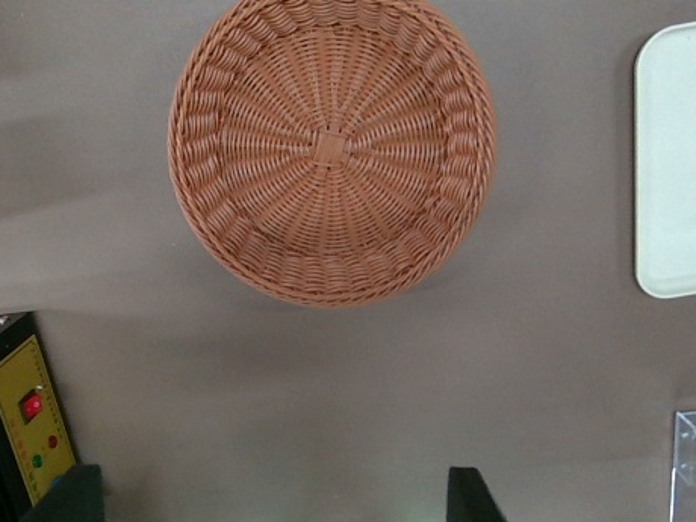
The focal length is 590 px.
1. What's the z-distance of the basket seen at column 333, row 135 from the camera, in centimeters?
Somewhere near 56.8 centimeters.
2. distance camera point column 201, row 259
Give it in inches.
It's 24.1 inches away.
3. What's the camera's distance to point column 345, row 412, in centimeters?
Around 66.5 centimeters.
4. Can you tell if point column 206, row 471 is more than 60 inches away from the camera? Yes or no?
No
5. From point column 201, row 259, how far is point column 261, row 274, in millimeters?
83 millimeters or so.
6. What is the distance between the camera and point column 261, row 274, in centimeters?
56.7 centimeters, roughly.
